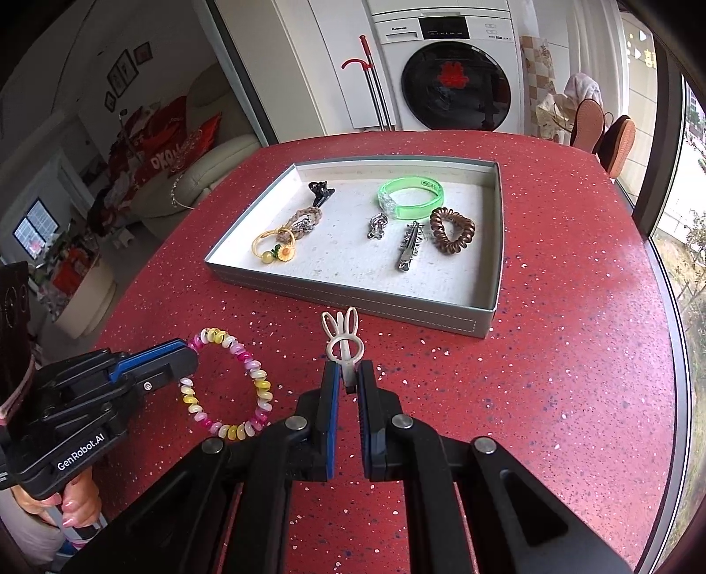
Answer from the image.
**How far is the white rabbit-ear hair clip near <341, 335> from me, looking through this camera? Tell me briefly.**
It's 14.0 cm away.

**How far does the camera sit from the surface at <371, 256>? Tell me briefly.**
I'd say 25.1 cm.

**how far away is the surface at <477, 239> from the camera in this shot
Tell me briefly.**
Roughly 22.9 cm from the viewpoint.

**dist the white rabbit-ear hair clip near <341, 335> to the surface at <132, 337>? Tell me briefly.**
Around 35.6 cm.

